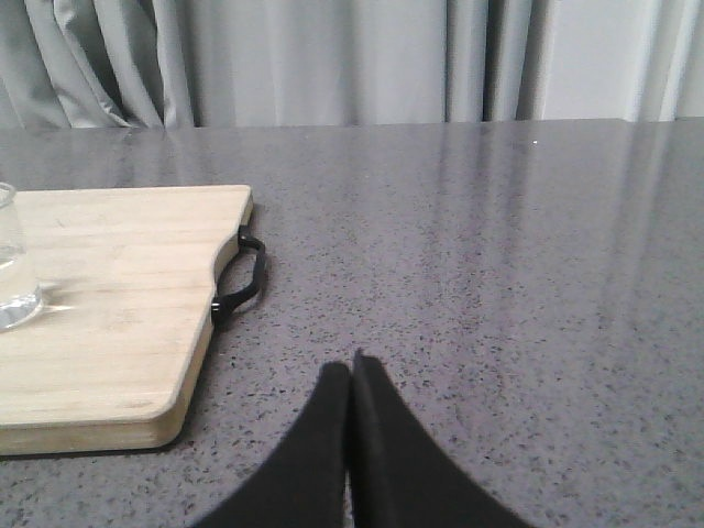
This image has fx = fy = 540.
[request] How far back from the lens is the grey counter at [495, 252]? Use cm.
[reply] Roughly 37 cm from the viewpoint.
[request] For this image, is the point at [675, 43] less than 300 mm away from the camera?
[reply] No
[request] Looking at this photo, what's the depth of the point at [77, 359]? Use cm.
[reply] 23 cm.
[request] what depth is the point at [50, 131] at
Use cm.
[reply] Depth: 73 cm.
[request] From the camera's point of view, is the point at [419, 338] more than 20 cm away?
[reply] Yes
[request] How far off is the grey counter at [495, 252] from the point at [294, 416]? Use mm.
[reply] roughly 199 mm
